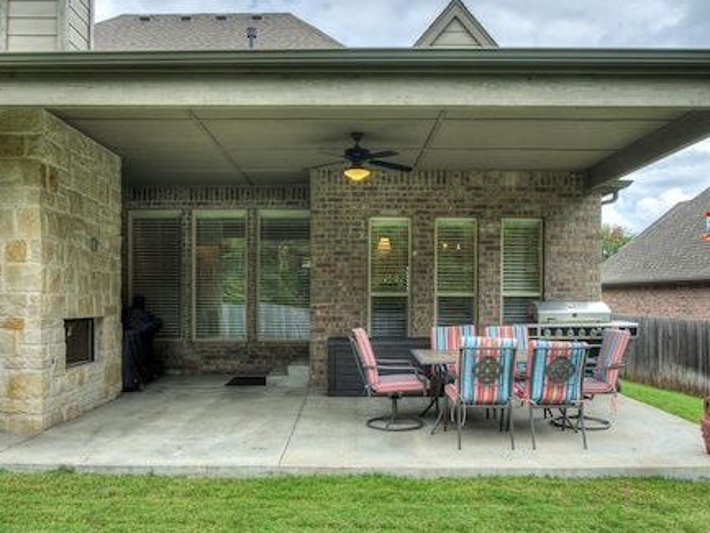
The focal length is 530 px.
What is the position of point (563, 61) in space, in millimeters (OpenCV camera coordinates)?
(1562, -1526, 4060)

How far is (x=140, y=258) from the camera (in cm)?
888

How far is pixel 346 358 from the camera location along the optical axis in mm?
6787

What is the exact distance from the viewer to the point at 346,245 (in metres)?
7.56

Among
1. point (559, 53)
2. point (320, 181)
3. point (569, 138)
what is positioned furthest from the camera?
point (320, 181)

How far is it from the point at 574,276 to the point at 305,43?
5896 millimetres

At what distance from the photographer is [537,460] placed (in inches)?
158

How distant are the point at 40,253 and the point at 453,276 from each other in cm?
522

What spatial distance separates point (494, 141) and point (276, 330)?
468 cm

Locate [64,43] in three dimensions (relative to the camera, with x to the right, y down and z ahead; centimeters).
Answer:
(-284, -217, 533)

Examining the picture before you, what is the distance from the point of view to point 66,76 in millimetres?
4174

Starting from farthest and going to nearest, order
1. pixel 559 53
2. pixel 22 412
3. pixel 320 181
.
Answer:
pixel 320 181, pixel 22 412, pixel 559 53

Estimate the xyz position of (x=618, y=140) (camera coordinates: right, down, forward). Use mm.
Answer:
(3021, -1431, 6128)

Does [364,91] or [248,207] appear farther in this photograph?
[248,207]

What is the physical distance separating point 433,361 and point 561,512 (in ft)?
6.22

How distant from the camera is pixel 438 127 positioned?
564 centimetres

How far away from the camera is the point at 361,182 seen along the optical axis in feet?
24.9

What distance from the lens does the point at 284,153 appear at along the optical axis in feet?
22.2

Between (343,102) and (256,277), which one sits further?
(256,277)

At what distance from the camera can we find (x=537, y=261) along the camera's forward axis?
7.79m

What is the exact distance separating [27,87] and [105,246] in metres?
2.45

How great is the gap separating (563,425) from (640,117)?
3.10 meters
